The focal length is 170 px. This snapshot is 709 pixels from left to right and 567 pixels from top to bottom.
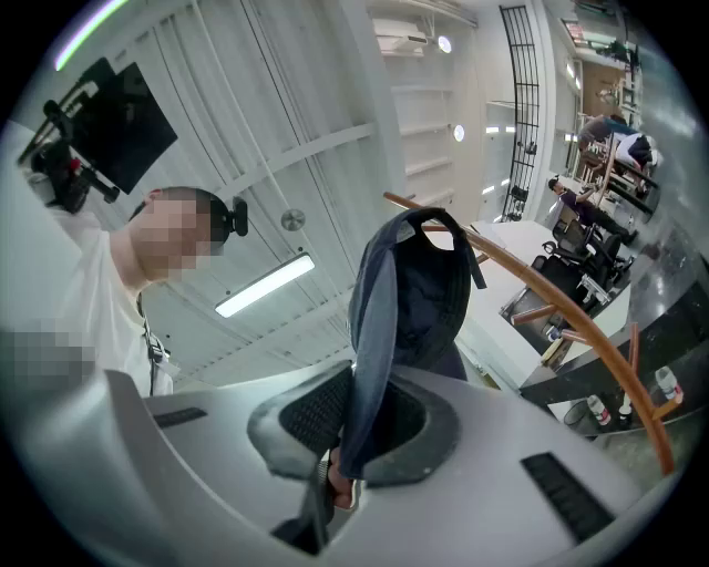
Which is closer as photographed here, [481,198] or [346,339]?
[346,339]

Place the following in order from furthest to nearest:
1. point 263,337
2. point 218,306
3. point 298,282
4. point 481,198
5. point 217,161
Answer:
point 481,198, point 263,337, point 298,282, point 218,306, point 217,161

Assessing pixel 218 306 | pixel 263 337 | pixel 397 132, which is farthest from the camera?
pixel 263 337

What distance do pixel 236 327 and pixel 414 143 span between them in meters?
6.740

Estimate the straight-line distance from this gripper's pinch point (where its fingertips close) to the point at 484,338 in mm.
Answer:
1767

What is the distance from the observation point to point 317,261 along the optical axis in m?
2.125

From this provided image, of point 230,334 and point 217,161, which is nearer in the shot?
point 217,161

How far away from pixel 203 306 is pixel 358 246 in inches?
89.21

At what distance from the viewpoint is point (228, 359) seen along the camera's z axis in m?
2.499

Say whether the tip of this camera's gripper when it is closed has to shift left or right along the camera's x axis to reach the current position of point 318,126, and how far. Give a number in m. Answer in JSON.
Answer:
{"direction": "left", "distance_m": 0.326}

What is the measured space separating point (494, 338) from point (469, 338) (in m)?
0.981

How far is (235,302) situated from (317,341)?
205.0cm

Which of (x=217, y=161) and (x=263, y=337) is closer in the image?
(x=217, y=161)

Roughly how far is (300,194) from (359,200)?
67.5cm

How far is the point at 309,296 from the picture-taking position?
244.6 centimetres

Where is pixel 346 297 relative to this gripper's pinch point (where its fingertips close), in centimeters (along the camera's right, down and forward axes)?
(-12.7, 24.6, 254.1)

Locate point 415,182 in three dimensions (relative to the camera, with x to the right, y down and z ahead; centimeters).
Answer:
(221.0, -347.8, 533.5)

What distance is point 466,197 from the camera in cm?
603.6

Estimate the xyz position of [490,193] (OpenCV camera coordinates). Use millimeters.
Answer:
(5960, -3760, 5675)

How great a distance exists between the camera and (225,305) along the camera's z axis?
155.3 cm

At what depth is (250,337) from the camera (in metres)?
2.466

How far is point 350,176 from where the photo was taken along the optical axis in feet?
5.358

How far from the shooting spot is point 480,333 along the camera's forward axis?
132.2cm

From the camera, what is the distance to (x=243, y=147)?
1.070 meters

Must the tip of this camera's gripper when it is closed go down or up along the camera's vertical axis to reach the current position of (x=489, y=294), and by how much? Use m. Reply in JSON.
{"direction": "down", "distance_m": 0.151}

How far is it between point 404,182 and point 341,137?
2.631 feet

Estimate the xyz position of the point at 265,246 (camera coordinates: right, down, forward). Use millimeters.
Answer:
(-992, -359, 1714)
